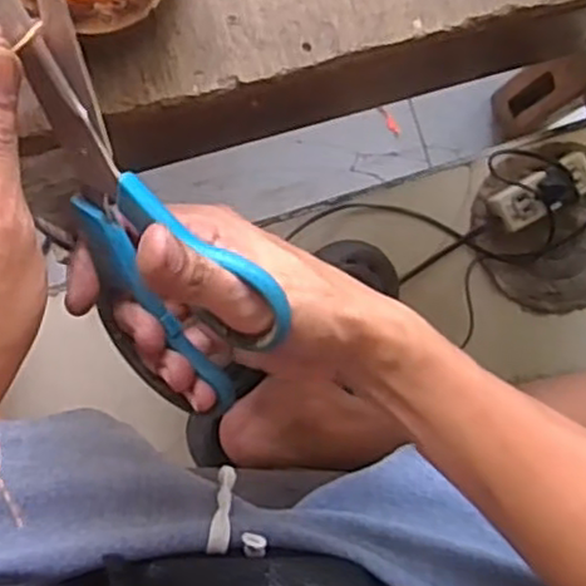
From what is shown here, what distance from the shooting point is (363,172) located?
101.8 centimetres

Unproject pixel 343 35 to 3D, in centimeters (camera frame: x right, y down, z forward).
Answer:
(2.2, -11.4, 34.7)

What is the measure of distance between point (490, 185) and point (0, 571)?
2.051 feet

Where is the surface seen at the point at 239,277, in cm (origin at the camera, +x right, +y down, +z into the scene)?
(-2.1, -0.6, 31.5)

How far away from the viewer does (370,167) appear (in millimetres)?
1017

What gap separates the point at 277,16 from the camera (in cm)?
34.5

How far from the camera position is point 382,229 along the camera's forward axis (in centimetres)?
85.1

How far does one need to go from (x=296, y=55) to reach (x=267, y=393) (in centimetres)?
39.5

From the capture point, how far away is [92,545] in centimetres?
44.3

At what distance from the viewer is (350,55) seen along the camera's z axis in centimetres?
34.9

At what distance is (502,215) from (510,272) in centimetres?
6.3

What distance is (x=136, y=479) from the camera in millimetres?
488

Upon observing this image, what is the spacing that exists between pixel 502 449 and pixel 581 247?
0.571 metres

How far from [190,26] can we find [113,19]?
4.0cm

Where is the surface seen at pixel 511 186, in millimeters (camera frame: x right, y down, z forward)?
(237, -116, 847)

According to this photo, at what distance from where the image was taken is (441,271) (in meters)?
0.850

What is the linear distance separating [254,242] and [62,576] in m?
0.227

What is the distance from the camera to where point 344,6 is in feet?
1.140
